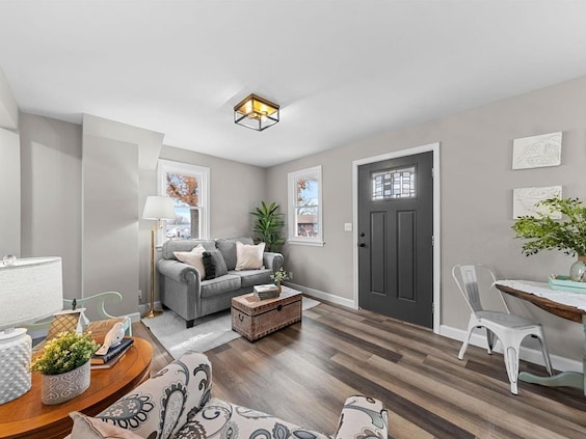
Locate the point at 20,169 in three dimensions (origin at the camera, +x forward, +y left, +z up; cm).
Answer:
(238, 288, 52)

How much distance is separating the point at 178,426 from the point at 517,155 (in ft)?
10.4

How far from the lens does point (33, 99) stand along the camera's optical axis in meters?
2.16

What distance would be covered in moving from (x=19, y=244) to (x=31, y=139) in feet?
3.72

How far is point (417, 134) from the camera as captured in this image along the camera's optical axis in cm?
291

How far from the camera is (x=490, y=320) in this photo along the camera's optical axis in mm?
2005

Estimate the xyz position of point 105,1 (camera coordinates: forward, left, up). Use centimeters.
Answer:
(125, 102, 118)

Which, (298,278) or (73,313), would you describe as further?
(298,278)

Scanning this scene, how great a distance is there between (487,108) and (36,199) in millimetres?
4797

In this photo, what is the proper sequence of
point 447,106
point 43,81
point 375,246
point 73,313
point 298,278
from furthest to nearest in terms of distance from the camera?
point 298,278 → point 375,246 → point 447,106 → point 43,81 → point 73,313

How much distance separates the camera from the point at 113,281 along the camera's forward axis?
8.78 feet

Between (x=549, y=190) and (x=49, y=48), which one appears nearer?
(x=49, y=48)

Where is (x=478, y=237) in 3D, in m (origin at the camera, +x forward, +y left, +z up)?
(2.51, -1.87, -0.18)

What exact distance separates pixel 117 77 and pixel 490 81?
308cm

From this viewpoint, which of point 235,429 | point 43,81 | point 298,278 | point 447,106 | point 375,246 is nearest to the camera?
point 235,429

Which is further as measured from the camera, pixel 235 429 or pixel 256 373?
pixel 256 373

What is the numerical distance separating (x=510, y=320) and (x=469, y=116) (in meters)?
1.96

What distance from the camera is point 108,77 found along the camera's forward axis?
6.12ft

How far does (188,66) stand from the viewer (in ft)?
5.79

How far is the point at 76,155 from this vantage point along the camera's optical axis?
2.72 meters

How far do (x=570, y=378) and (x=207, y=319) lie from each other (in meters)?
3.28

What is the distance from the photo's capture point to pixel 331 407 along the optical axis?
1.63 meters

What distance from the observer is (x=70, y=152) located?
2680mm
